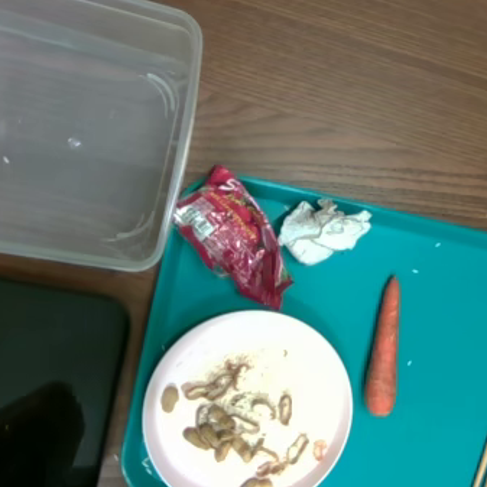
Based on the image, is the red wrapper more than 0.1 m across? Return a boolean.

false

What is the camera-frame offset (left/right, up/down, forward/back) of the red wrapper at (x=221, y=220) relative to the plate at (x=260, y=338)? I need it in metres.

0.031 to the left; 0.107 up; 0.022 back

